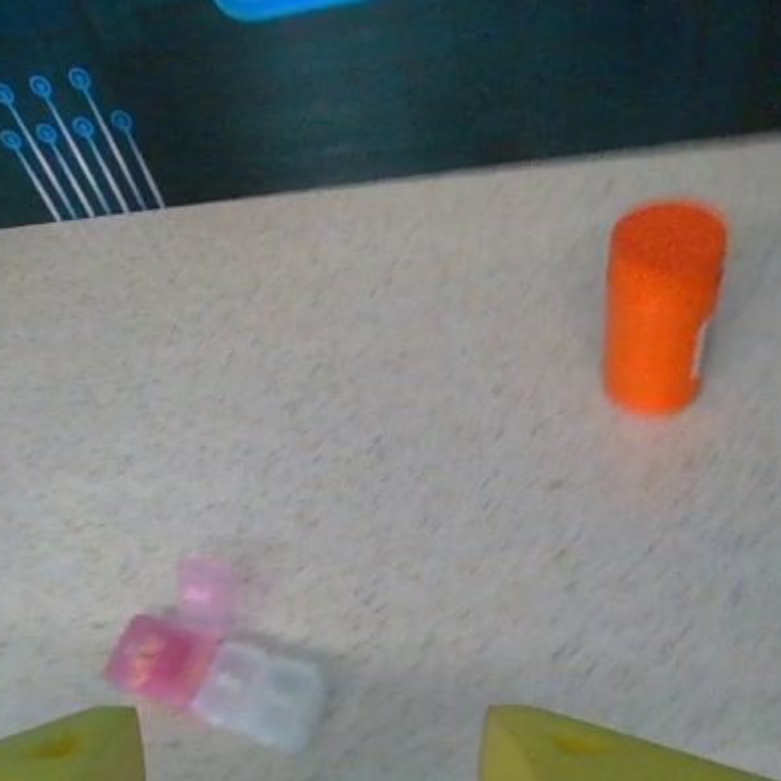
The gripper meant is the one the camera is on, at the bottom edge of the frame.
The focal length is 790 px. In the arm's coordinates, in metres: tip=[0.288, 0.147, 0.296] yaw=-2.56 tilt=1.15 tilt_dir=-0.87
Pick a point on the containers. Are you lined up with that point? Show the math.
Containers: at (211, 671)
Going straight down, the gripper lands: below the picture
Gap right in the picture ≈ -0.123 m
Gap up in the picture ≈ 0.130 m
Picture right, in the arm's axes = (cos(yaw), sin(yaw)) = (cos(-2.56), sin(-2.56)) = (-0.836, -0.549)
Picture up, in the arm's axes = (-sin(yaw), cos(yaw)) = (0.549, -0.836)
Move = gap right · picture right + gap up · picture up = -0.123 · (-0.836, -0.549) + 0.130 · (0.549, -0.836) = (0.174, -0.041) m
New position = tip + move = (0.288, 0.147) + (0.174, -0.041) = (0.462, 0.106) m
Distance to move = √(0.174² + (-0.041)²) = 0.179 m
Lined up (within 0.02 m)? 0.179 ≥ 0.02, so no
